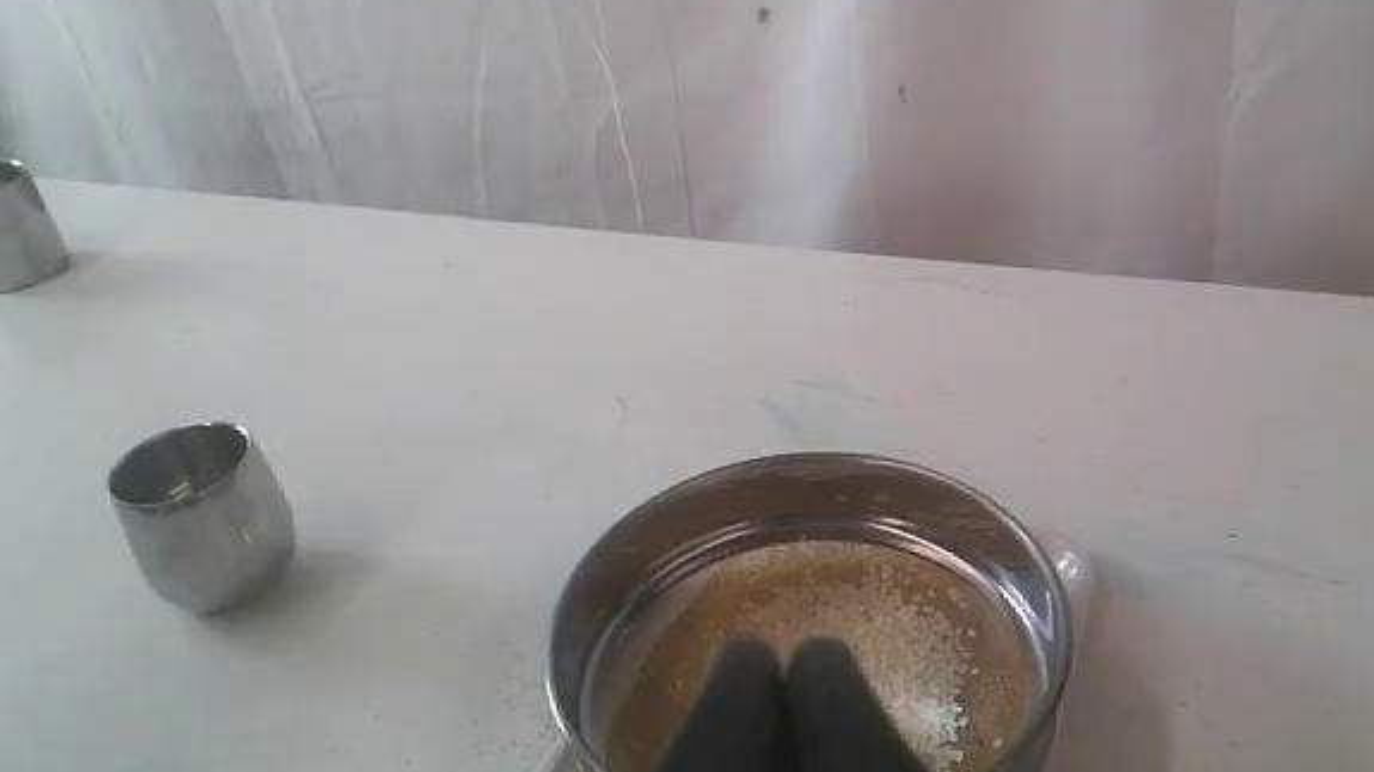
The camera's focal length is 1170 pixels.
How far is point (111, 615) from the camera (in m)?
0.595
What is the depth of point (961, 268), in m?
0.785
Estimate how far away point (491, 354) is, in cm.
75.9
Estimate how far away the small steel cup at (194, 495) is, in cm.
56.0
